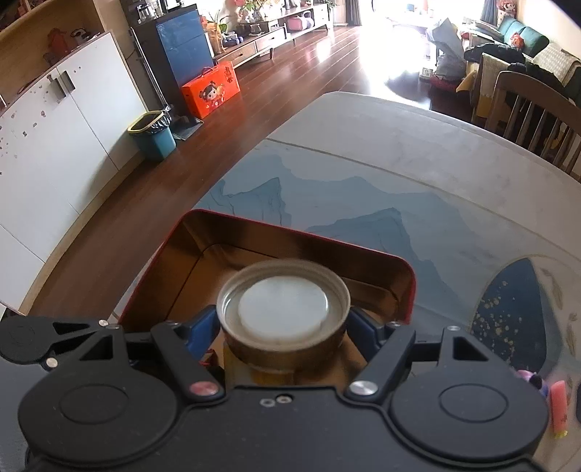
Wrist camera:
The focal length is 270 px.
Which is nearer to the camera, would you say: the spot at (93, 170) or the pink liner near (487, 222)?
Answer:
Not found
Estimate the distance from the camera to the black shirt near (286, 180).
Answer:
Black shirt not visible
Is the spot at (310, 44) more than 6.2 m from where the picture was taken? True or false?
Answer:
False
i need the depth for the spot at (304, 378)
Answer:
Approximately 0.11 m
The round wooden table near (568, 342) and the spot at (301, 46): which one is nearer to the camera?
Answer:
Not visible
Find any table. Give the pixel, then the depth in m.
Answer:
(418, 163), 0.29 m
